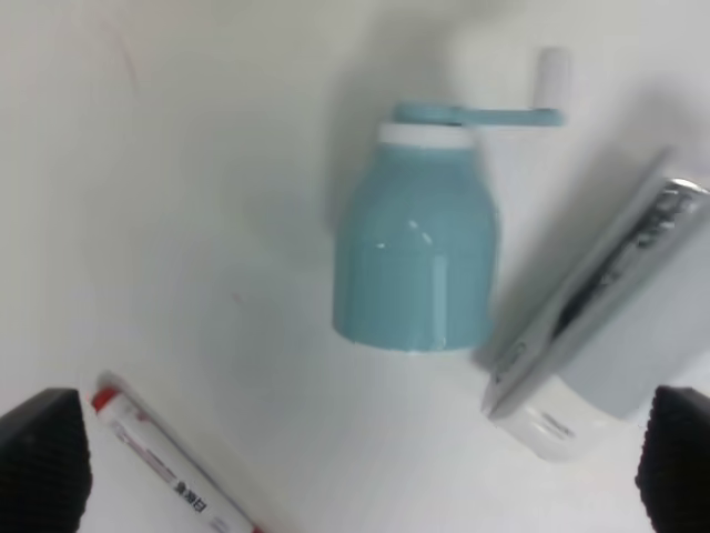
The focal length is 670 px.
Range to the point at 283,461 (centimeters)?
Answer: 33.9 centimeters, roughly.
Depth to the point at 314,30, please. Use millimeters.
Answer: Estimated at 294 millimeters.
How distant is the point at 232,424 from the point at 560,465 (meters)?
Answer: Close to 0.160 meters.
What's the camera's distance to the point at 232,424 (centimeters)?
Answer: About 33.8 centimeters from the camera.
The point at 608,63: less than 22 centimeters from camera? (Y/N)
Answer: N
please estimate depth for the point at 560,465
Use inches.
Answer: I'd say 12.7 inches.
